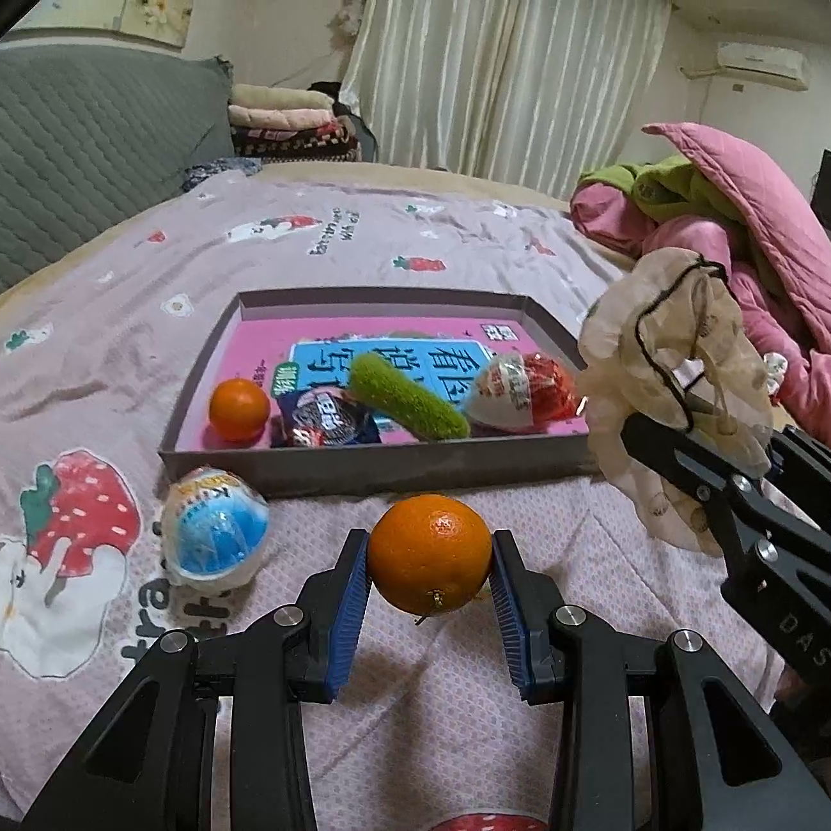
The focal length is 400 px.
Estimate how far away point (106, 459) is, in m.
0.187
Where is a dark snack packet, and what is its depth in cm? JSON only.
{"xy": [321, 417], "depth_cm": 20.8}
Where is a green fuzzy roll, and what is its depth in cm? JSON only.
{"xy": [378, 385], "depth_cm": 19.8}
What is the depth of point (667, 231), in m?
0.626
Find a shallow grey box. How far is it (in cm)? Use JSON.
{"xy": [502, 459], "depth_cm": 22.1}
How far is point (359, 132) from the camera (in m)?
1.911
